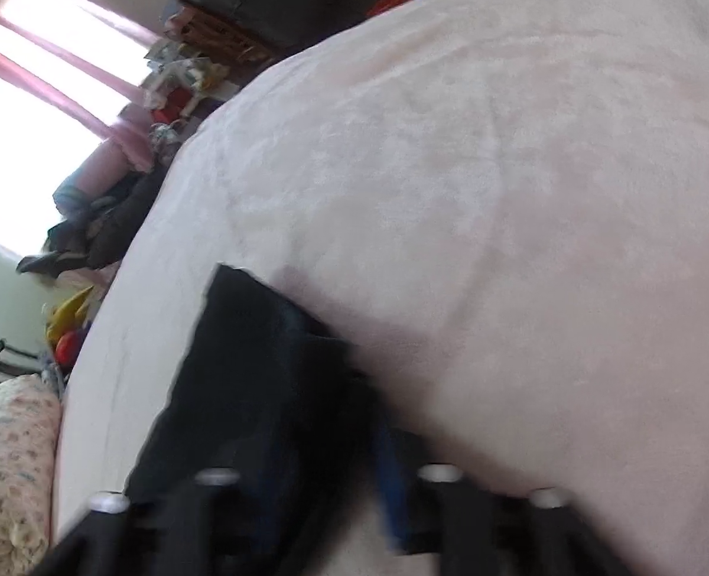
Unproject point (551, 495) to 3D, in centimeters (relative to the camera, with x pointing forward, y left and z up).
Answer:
(6.5, -4.7, -4.7)

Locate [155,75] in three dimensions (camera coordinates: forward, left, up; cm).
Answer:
(181.9, 125.2, 141.8)

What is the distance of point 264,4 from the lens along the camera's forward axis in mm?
1189

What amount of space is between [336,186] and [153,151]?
188.5cm

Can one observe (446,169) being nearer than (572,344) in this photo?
No

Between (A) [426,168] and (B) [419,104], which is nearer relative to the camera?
(A) [426,168]

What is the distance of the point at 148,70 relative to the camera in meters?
1.794

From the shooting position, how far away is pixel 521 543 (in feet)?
0.202

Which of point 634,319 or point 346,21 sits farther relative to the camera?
point 346,21

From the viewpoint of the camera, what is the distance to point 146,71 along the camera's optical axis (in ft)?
5.881

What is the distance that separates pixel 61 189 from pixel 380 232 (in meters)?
1.726

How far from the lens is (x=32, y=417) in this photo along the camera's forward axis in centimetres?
71.5

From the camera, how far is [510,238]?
11.2 centimetres

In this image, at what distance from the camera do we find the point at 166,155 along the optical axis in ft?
5.189

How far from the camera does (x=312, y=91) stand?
34.0 centimetres

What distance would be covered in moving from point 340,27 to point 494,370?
1.806m

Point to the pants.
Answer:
[257,356]

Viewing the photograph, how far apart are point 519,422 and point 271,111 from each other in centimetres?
43.8
